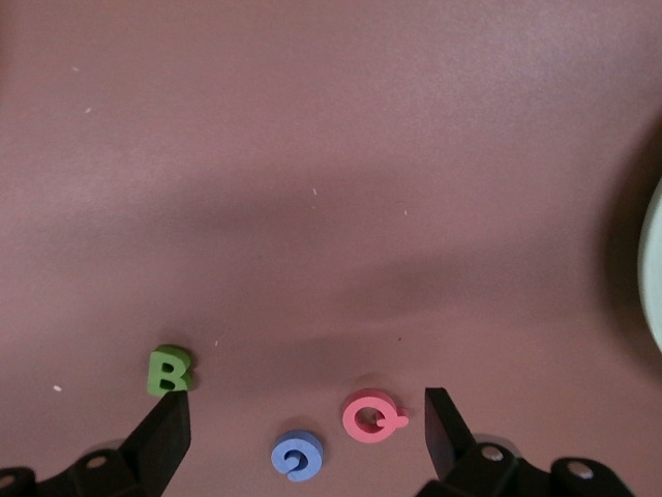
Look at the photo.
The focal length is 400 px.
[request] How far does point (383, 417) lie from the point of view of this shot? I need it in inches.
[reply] 9.4
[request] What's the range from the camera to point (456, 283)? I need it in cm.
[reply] 21.9
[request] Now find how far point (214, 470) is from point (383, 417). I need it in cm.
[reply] 12.2
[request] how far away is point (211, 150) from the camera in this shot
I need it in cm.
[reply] 21.1
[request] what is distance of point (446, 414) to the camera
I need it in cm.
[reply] 12.5
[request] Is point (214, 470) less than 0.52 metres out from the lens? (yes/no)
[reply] yes
